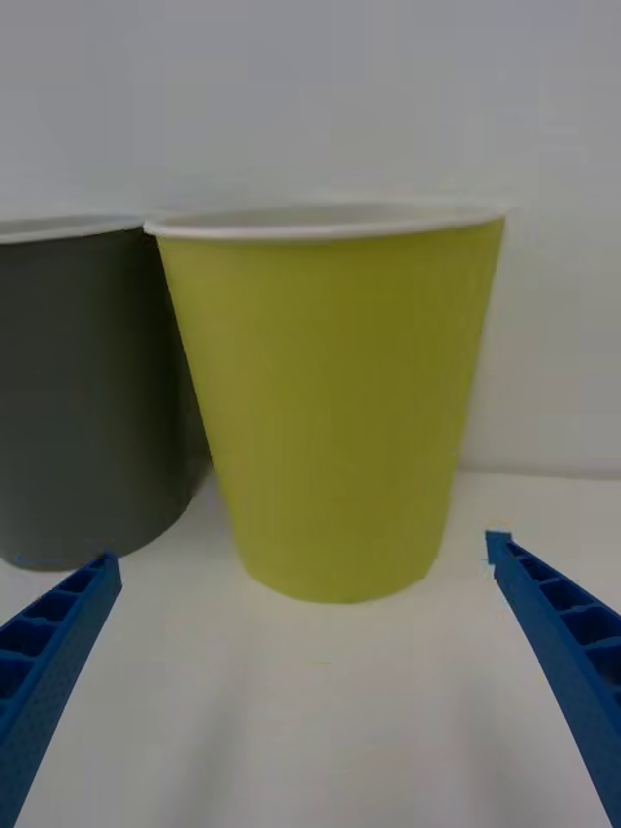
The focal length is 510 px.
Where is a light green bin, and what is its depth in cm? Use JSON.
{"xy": [335, 403], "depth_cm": 25.1}
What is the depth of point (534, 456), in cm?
44.0
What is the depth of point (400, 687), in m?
0.27
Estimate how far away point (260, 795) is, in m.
0.22
